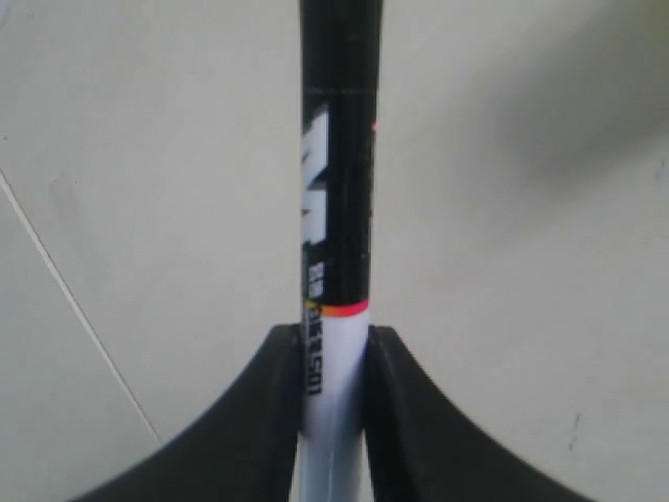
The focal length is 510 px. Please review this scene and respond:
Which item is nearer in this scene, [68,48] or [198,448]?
[198,448]

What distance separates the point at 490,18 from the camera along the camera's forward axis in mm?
212

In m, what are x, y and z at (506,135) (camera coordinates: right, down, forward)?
(0.073, -0.039, 0.216)

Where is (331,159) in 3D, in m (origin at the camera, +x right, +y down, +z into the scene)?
(0.000, -0.011, 0.086)

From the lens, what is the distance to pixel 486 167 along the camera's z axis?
222 millimetres

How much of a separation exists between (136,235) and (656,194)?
298mm

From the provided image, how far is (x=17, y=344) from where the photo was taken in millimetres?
452

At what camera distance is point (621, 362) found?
208 mm

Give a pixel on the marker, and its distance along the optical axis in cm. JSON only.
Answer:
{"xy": [338, 210], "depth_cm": 8.8}

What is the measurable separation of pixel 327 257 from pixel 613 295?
6.35 inches

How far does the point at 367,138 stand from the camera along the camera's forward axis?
8.7cm

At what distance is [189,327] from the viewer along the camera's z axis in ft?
1.108

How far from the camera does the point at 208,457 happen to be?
0.067 metres

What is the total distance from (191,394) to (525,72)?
0.927ft

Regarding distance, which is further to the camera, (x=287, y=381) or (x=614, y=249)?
(x=614, y=249)

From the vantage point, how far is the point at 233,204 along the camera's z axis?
300mm

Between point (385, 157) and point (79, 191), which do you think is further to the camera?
point (79, 191)

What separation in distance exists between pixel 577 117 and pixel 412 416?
16.4 cm
